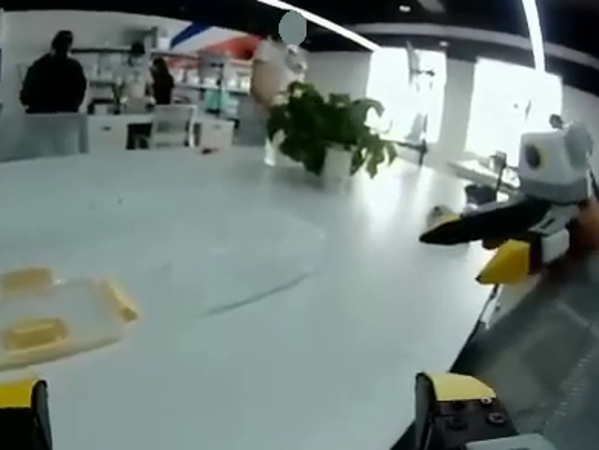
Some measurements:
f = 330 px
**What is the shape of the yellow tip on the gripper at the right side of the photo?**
It is tapered, narrowing to a point.

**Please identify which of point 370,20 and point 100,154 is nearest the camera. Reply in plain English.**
Point 100,154, it seems.

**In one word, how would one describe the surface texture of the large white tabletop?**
Smooth

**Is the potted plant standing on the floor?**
No, it is not.

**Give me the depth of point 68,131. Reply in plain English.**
Approximately 39.5 inches.

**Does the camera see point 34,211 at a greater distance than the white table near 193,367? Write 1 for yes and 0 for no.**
1

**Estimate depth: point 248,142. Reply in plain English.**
Point 248,142 sits about 83.4 inches away.

